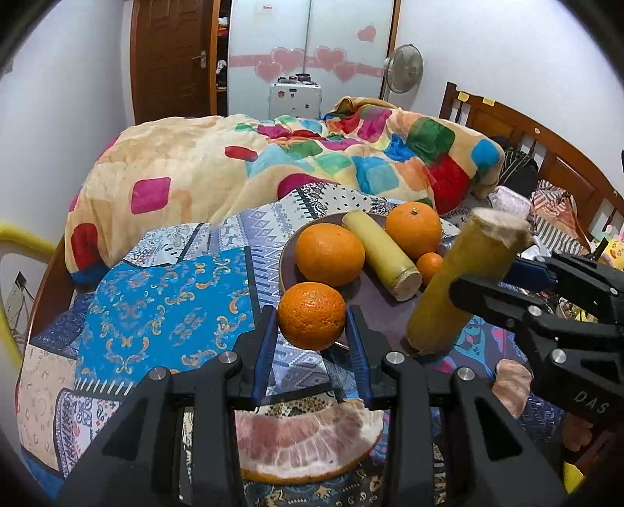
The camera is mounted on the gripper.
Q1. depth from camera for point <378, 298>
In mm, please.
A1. around 216 millimeters

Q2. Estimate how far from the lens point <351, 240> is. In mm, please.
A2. around 207 millimeters

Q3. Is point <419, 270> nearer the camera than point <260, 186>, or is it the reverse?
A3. point <419, 270>

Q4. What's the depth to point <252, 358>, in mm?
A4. around 79 millimeters

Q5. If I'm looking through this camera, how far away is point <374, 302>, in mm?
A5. around 213 millimeters

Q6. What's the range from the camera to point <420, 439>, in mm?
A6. around 42 millimeters

